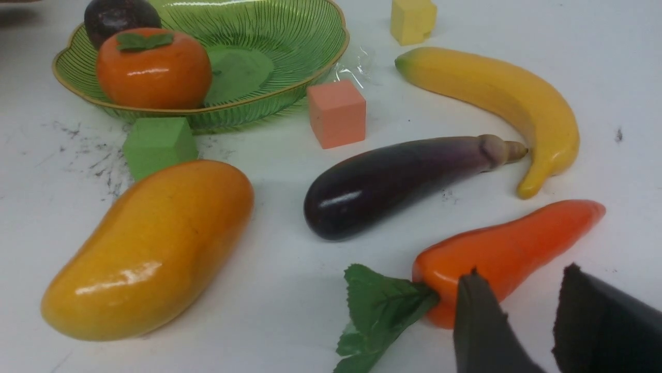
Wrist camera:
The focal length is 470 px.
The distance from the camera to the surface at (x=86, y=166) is 35cm.
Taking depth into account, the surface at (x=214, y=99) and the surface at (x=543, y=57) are 31cm apart.
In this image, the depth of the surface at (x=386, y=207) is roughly 28cm.
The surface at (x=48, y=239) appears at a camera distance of 30cm.
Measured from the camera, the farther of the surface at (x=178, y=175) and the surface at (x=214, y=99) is the surface at (x=214, y=99).
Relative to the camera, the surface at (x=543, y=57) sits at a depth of 45cm.
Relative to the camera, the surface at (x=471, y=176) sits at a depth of 33cm.
